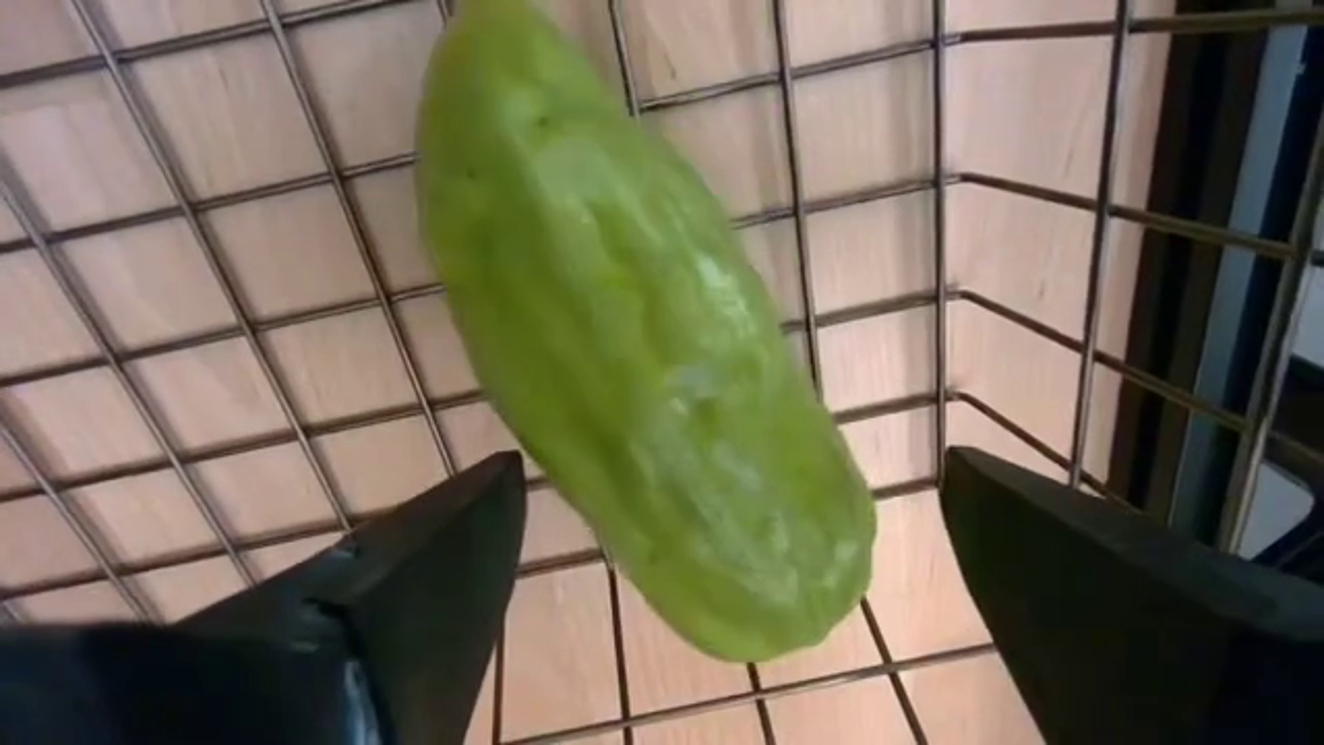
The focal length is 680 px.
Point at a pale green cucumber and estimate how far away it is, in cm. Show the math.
Position in the image: (629, 330)
Edges: (490, 402), (750, 261)
Span in pixels = √((750 - 490)² + (402 - 261)²) = 296 px
Actual span ≈ 4.6 cm
Distance = focal length · actual span / span in pixels = 680 · 4.6 / 296 = 10.6 cm
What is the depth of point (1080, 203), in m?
0.129
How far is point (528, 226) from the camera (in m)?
0.093
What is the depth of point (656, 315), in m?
0.097
